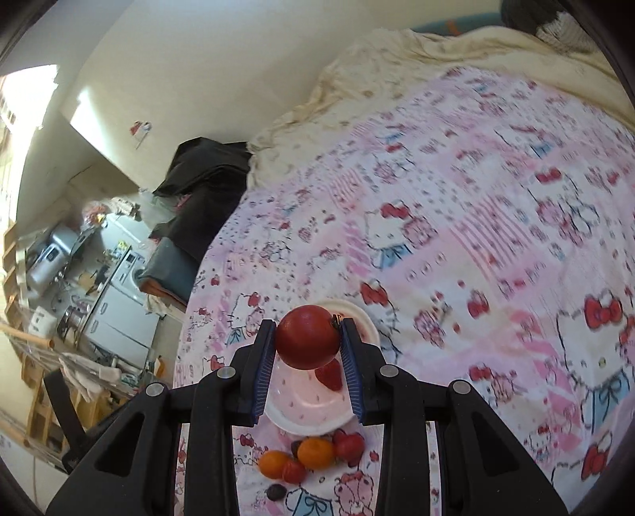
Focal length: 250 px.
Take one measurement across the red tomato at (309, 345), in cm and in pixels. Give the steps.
Real size ~ 3.0 cm
Opposite edges: (294, 308), (318, 367)
Apparent size = sqrt((318 - 294)**2 + (367 - 308)**2) = 64 px
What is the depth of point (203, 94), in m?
1.174
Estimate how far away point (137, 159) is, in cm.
135.0
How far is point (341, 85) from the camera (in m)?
1.013
